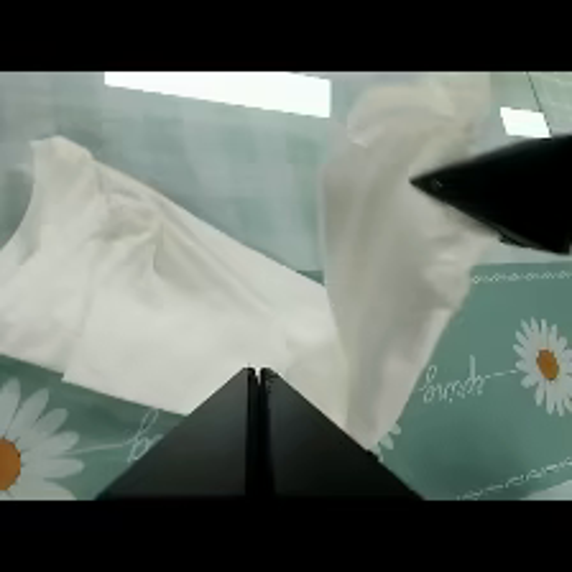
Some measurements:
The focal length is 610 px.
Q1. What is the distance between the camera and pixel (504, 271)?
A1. about 73.8 centimeters

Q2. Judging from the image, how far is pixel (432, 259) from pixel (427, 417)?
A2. about 17.4 centimeters

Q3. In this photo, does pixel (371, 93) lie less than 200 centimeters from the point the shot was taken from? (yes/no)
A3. yes

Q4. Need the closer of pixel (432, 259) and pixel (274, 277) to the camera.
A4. pixel (274, 277)

